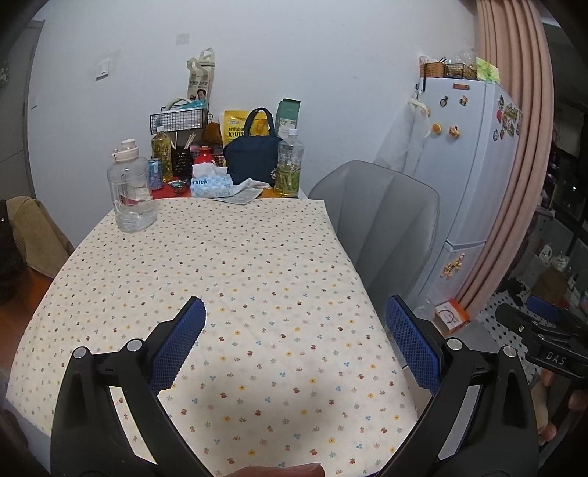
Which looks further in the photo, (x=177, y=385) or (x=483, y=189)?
(x=483, y=189)

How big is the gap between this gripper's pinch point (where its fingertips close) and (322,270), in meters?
0.321

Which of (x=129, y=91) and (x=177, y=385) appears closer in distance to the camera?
(x=177, y=385)

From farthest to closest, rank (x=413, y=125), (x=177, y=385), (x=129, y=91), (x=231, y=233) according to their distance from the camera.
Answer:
(x=413, y=125), (x=129, y=91), (x=231, y=233), (x=177, y=385)

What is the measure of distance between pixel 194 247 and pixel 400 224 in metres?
0.578

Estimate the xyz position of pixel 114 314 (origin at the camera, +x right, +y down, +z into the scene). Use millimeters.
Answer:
(-294, 130, 266)

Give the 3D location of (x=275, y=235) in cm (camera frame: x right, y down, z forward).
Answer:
(-4.3, 0.1, 53.9)

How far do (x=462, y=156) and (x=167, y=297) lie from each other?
1.222 metres

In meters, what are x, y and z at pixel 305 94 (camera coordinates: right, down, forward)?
(0.061, -0.693, 0.963)

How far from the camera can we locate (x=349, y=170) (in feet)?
2.567

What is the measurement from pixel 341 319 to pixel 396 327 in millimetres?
262

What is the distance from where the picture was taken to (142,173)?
44.1 centimetres

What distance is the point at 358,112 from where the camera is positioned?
41.35 inches

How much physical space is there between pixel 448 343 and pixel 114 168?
0.614m

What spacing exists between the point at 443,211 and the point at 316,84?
912 mm

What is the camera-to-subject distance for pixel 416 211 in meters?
0.600

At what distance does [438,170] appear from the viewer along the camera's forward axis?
3.184 feet

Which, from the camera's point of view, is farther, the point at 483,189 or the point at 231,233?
the point at 483,189

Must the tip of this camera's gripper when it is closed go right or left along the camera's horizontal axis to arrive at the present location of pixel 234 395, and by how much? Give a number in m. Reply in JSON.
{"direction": "left", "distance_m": 0.071}

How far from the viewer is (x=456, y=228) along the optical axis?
0.895 metres

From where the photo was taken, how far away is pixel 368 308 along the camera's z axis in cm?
36.5

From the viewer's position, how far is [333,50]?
849mm

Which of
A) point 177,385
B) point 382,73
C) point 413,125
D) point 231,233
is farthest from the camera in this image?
point 413,125

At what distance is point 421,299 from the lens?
1012 millimetres

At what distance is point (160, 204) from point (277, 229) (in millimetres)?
379

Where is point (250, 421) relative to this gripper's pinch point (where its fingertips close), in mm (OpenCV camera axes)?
(-48, 175, 56)

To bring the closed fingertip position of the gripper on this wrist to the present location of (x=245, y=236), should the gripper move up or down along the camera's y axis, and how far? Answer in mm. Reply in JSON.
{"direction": "up", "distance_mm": 30}
